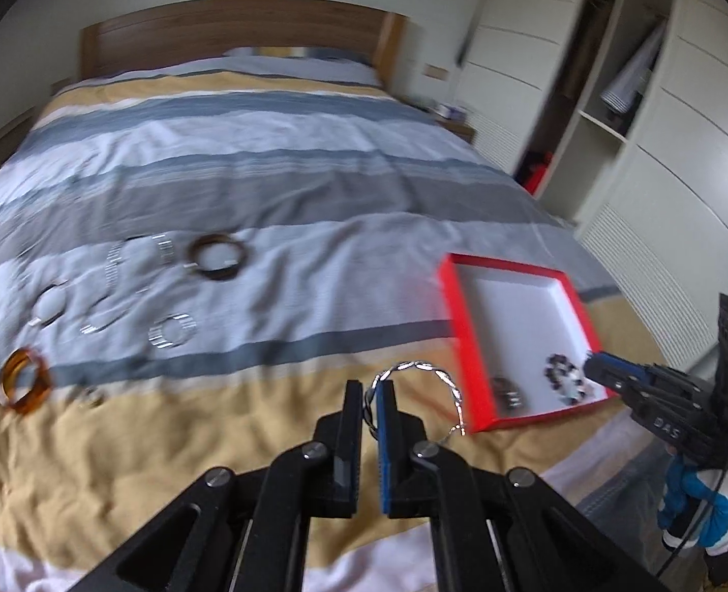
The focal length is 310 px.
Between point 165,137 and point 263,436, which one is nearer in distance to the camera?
point 263,436

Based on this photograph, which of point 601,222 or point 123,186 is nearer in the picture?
point 123,186

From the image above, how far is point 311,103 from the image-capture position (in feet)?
2.935

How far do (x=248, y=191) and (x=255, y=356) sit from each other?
289mm

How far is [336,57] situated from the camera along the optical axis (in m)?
1.267

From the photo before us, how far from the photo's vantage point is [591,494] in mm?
208

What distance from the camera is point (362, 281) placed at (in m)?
0.352

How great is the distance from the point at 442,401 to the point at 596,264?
20.52 inches

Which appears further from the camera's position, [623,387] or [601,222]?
[601,222]

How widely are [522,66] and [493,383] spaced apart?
1739mm

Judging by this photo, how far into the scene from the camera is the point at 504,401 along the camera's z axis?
11.14 inches

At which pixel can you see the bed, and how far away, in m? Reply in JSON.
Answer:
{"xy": [252, 167], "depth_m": 0.495}

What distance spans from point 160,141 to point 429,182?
610 mm

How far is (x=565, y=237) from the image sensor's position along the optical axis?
57.2 cm

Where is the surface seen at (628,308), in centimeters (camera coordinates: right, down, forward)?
(51.9, 2.0, 45.0)

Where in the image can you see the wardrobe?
[680,143]

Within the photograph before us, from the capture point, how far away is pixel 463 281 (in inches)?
15.21

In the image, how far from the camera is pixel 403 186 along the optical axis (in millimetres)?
525

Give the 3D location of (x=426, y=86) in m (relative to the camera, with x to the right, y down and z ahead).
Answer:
(0.406, -1.392, 1.705)
